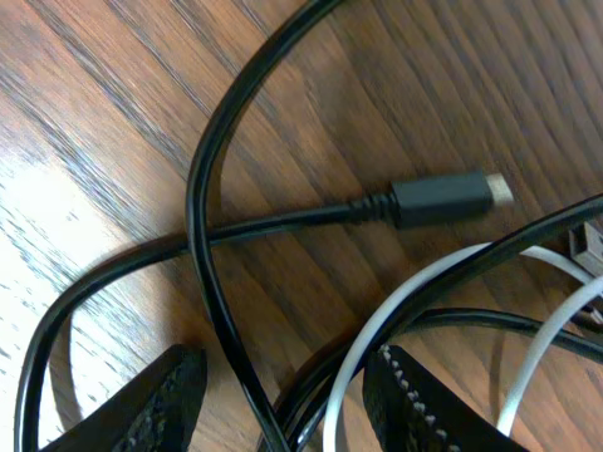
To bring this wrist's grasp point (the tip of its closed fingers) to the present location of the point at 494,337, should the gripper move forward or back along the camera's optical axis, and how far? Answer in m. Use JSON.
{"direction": "forward", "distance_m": 0.021}

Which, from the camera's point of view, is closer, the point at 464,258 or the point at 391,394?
the point at 391,394

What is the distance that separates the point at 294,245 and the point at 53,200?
0.173ft

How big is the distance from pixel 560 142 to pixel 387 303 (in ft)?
0.199

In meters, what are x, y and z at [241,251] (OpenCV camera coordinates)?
(-0.014, 0.006, 0.094)

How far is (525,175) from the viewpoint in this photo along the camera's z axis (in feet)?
0.349

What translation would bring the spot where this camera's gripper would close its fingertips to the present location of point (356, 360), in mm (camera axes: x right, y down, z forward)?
(18, 0, 6)

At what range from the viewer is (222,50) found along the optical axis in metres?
0.083

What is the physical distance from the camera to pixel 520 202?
108mm

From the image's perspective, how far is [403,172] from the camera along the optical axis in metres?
0.099

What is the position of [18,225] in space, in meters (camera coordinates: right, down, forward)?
(-0.059, 0.000, 0.082)

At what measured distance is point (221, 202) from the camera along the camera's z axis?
9.0cm

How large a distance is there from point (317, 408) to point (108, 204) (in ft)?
0.233

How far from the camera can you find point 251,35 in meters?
0.084

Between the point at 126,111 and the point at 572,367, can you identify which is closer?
the point at 126,111

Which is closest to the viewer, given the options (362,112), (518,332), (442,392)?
(442,392)

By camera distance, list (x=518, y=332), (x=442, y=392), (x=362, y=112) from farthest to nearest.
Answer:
(x=518, y=332) > (x=362, y=112) > (x=442, y=392)

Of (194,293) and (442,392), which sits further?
(194,293)

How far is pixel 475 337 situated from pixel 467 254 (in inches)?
1.05

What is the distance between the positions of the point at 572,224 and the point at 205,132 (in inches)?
3.58

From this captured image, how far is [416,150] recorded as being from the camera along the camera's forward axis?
3.86 inches

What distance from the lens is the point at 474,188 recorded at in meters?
0.097

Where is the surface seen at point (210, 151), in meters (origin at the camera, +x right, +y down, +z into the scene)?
(-0.019, -0.016, 0.085)

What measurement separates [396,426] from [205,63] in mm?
83

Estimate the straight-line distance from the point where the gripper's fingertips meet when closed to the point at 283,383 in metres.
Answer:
0.012

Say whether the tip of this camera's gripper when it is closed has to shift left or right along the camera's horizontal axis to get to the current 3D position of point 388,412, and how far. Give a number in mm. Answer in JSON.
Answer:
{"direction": "right", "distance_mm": 24}

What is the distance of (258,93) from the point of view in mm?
87
